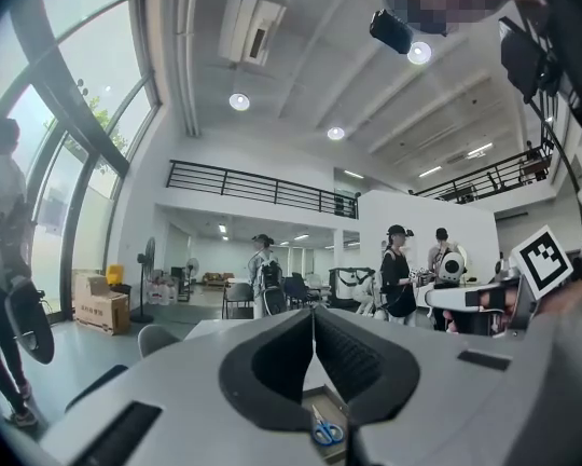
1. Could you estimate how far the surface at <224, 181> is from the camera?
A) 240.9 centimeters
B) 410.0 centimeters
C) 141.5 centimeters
B)
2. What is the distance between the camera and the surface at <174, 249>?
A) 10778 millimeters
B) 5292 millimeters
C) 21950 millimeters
B)
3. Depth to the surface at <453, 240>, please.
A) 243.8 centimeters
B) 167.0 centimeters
A)
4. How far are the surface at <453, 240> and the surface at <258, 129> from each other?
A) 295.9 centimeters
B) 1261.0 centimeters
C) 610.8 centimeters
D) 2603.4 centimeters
C)
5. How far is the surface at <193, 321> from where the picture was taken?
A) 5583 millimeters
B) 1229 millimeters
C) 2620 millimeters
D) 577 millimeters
C)
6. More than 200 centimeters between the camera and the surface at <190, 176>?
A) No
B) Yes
B)
